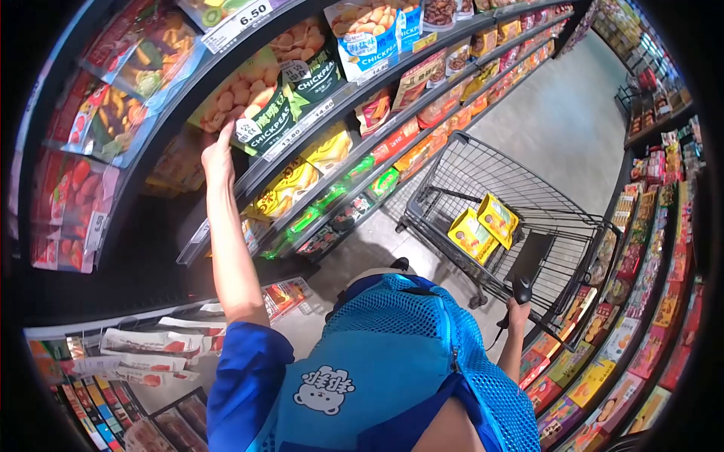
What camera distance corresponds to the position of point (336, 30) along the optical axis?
11.81 inches

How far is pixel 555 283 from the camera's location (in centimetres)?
60.4

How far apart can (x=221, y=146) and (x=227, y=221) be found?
0.412 feet

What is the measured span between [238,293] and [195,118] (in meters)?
0.296

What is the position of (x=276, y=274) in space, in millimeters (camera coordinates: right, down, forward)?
(-452, 284, 1176)

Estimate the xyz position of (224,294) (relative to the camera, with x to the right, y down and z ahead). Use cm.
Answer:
(-22.5, 12.1, 32.5)

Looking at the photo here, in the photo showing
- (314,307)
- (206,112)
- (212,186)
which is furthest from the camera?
(314,307)

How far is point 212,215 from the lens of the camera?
331mm

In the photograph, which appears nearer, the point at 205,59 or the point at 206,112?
the point at 205,59

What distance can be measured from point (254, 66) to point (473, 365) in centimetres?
52.5

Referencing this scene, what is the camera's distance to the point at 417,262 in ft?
4.555

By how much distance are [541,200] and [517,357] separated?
2.066 feet

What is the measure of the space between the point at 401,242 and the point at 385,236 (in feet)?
0.348

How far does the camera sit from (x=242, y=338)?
24.3 cm

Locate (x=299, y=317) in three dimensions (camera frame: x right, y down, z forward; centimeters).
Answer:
(-38.6, 61.3, 136.7)

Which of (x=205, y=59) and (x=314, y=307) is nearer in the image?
(x=205, y=59)

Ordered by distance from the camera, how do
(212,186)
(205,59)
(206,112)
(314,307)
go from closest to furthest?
(205,59), (206,112), (212,186), (314,307)

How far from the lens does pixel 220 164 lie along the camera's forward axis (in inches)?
12.60

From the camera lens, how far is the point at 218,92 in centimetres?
26.9

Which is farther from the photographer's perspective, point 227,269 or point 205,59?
point 227,269

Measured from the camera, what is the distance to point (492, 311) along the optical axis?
1.255 meters

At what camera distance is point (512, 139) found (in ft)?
4.443

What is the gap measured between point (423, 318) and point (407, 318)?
0.079 feet
